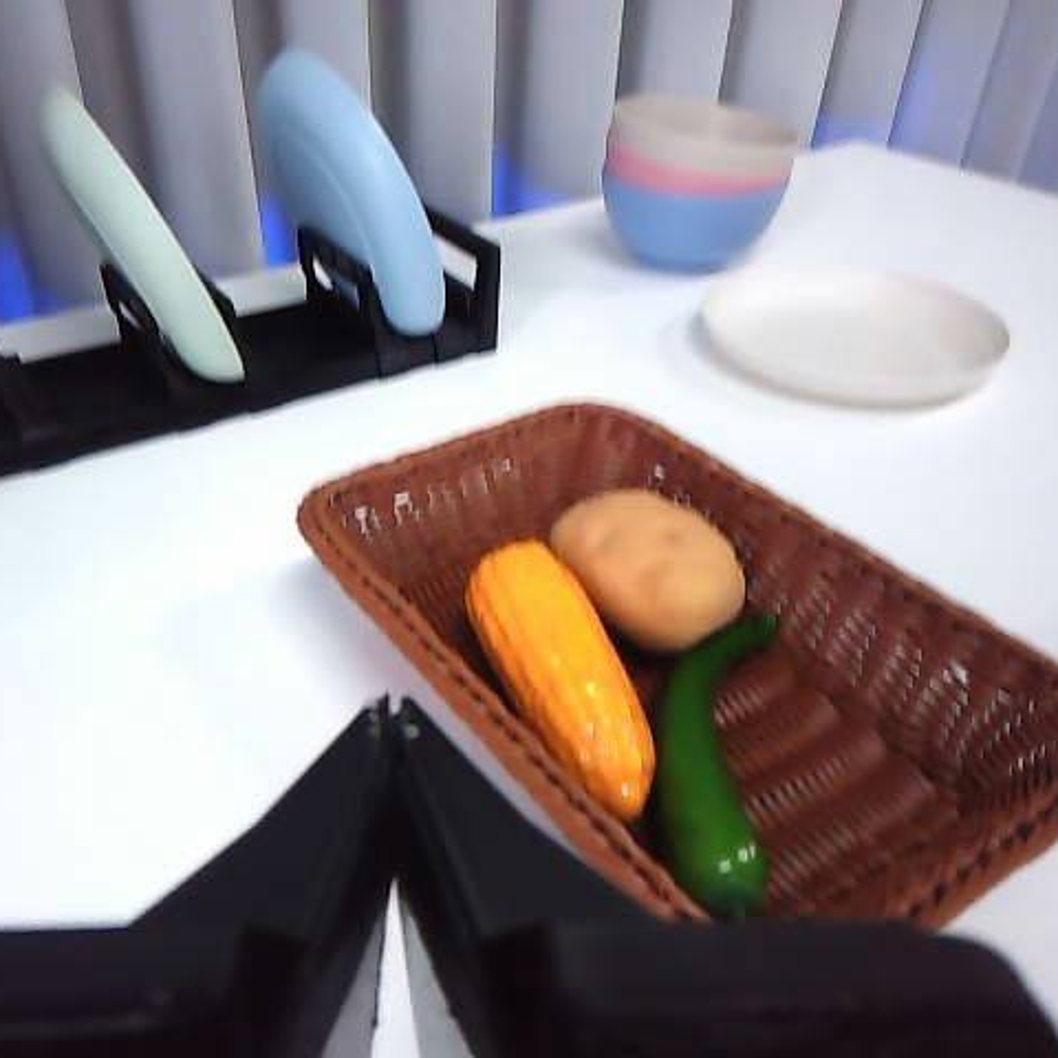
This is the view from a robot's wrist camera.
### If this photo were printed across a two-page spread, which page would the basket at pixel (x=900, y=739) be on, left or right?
Right.

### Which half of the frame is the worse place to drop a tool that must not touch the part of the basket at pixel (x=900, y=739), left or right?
Right.

